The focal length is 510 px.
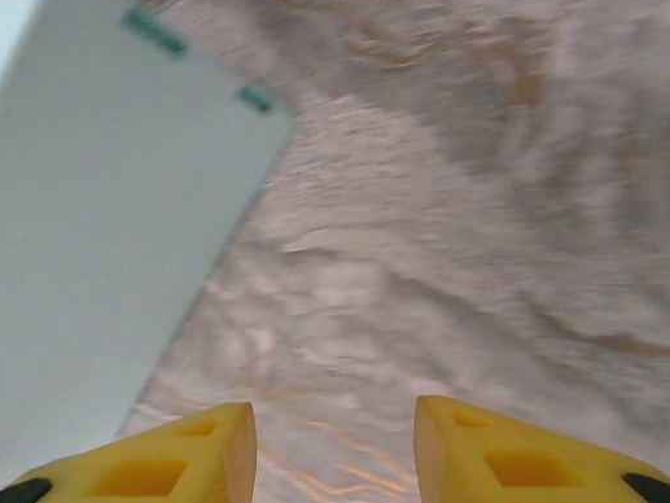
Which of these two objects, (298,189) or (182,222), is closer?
(182,222)

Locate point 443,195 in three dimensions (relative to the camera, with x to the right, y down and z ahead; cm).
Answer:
(3.4, -1.8, 15.9)

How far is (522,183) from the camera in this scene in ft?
0.491

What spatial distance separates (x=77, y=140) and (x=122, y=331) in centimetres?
7.4

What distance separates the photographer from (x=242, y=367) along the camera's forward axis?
0.599 feet

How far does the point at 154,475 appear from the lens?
7.3 cm

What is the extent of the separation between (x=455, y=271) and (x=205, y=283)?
0.094 m

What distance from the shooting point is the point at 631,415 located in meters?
0.133

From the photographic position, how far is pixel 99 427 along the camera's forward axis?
18.7 cm

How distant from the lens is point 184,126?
5.47 inches

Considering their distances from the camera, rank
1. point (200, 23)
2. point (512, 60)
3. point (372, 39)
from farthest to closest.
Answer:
point (200, 23) → point (372, 39) → point (512, 60)

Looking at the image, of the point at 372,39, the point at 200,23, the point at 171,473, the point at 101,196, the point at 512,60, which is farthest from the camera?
the point at 200,23

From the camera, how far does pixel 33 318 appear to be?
0.432ft

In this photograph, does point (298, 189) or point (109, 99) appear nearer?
point (109, 99)

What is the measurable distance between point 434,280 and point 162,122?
9.2 centimetres

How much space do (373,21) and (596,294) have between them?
0.116 metres

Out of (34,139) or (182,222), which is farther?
(182,222)

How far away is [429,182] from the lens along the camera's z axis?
0.161 metres

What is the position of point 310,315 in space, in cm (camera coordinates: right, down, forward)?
(-0.8, 2.2, 17.4)

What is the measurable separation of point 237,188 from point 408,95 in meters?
0.066

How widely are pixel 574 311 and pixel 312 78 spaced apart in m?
0.117

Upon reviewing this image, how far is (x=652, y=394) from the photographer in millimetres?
132

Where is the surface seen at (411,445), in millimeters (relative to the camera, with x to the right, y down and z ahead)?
(23, 59, 155)
